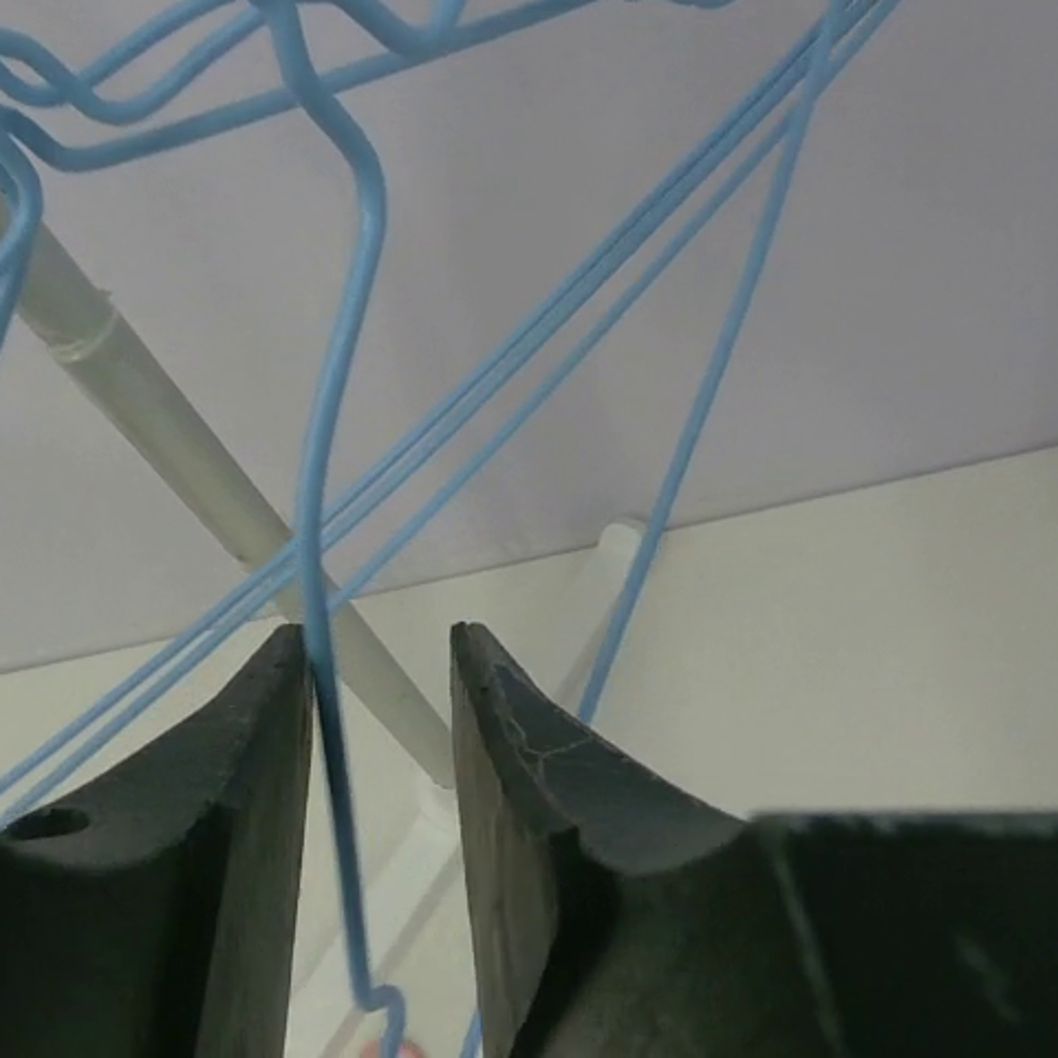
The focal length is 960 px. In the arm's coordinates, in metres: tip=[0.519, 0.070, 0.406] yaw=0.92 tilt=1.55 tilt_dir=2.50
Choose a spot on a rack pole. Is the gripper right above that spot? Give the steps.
Rack pole: at (67, 309)
Going straight down, the gripper lands at: (677, 1056)
Gap right in the image ≈ -0.088 m
Gap up in the image ≈ 0.119 m
Image right, in the arm's axes = (cos(yaw), sin(yaw)) = (cos(0.92), sin(0.92)) = (0.606, 0.796)
Image up, in the arm's axes = (-sin(yaw), cos(yaw)) = (-0.796, 0.606)
Move = gap right · image right + gap up · image up = -0.088 · (0.606, 0.796) + 0.119 · (-0.796, 0.606) = (-0.148, 0.002) m
New position = tip + move = (0.519, 0.070) + (-0.148, 0.002) = (0.371, 0.072) m
Distance to move = √((-0.148)² + 0.002²) = 0.148 m
Lined up (within 0.02 m)? 0.148 ≥ 0.02, so no
